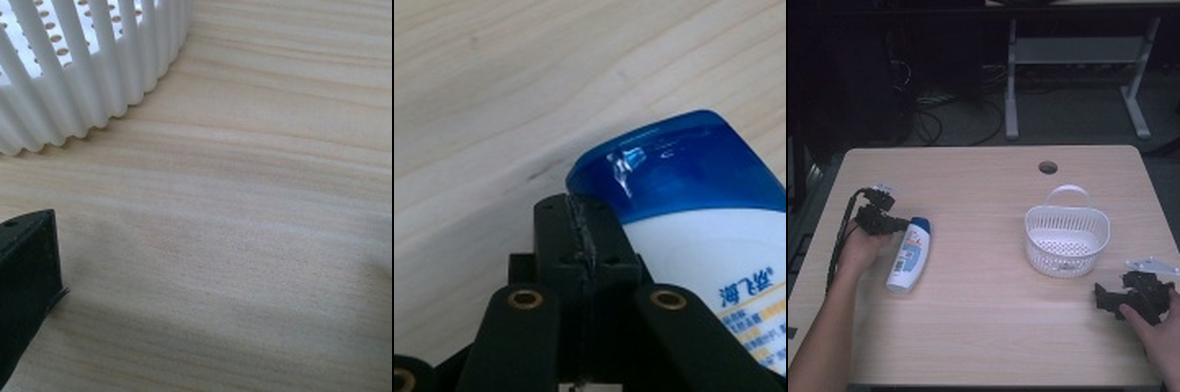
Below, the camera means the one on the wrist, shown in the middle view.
the camera and the point at (629,172) less than 0.22 meters apart?
Yep.

the camera and the point at (550,288) less than 0.03 meters apart?
Nope.

the camera and the point at (570,66) less than 0.076 meters apart?
Nope.

the camera and the point at (619,314) less than 0.04 meters apart?
Nope.

the camera and the point at (552,5) less than 0.088 meters apart?
Nope.

